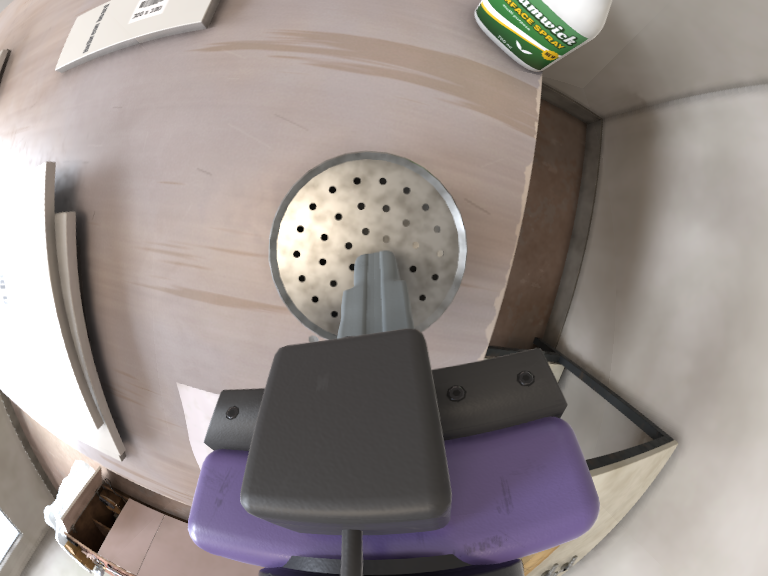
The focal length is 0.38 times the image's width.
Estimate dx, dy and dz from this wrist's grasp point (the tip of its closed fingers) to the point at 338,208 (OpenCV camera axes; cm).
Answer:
(-2.2, -3.5, -0.5)

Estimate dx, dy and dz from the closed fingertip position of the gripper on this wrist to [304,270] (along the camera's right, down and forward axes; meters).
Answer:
(-0.041, -0.002, 0.001)

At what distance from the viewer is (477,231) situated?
28.4 centimetres

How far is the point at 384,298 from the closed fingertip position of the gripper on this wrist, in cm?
4.4

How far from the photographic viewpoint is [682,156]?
520 millimetres

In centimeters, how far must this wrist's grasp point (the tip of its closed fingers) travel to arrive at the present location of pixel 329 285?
2.9

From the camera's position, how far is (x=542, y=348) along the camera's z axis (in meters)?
1.12

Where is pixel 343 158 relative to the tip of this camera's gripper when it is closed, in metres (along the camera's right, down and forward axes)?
(-0.019, -0.061, -0.013)

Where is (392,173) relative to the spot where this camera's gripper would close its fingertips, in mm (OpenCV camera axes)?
(7, -54, -7)

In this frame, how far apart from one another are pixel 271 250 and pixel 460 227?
0.347 ft

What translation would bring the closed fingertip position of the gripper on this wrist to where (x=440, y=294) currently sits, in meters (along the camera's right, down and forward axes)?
(0.035, 0.011, 0.012)

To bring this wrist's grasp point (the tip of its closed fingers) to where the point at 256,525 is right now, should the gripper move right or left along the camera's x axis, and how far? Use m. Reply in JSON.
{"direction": "left", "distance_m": 0.024}

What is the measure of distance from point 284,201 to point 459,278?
10.7 centimetres

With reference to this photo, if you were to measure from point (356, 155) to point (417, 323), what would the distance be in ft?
0.33

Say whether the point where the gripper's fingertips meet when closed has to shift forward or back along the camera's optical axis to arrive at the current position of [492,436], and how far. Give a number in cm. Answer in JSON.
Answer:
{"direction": "back", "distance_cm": 10.3}

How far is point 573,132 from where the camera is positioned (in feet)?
3.23

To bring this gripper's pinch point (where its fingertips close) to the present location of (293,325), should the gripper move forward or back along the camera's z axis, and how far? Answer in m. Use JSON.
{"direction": "forward", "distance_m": 0.130}

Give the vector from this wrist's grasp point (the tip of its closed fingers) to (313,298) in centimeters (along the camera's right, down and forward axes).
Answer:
(-3.9, 1.3, 1.2)

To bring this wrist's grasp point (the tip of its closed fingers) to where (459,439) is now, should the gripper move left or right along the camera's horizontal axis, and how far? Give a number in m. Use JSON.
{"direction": "right", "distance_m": 0.019}

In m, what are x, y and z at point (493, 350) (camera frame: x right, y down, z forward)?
(0.375, 0.214, 0.948)
